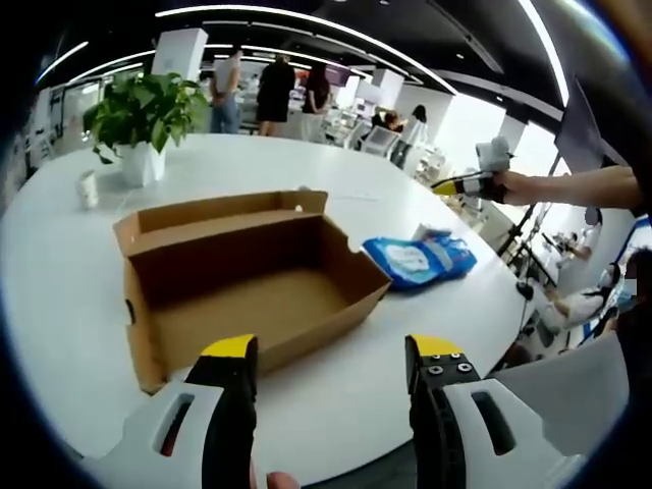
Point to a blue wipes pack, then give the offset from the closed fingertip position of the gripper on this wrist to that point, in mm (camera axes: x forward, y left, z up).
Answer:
(423,257), offset (306, -193, 21)

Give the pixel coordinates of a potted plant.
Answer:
(138, 112)

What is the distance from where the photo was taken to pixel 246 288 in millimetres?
286

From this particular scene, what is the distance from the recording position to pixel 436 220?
0.719 m

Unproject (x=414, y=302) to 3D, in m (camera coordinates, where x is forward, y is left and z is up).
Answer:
(0.369, -0.149, -0.108)

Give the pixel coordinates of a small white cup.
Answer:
(90,188)

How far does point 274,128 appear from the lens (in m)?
2.511

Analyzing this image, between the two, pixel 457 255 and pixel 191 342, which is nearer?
pixel 191 342

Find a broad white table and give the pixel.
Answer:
(61, 306)

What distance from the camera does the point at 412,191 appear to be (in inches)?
34.96

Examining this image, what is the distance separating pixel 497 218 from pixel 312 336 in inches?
94.37

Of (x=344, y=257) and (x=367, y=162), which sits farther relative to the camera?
(x=367, y=162)

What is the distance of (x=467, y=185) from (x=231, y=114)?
2.806 m

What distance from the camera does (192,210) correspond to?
324 millimetres

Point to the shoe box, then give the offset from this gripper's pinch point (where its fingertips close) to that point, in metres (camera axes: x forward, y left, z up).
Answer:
[245,295], offset (0.153, 0.121, -0.023)

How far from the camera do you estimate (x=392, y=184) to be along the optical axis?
86.1 centimetres

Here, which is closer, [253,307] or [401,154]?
[253,307]

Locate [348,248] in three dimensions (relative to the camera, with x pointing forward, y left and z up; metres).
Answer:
(0.306, -0.022, -0.007)

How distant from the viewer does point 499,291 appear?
0.481 meters

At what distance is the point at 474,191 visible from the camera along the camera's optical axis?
342 millimetres

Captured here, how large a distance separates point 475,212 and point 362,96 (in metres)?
2.849

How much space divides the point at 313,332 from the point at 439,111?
6156mm
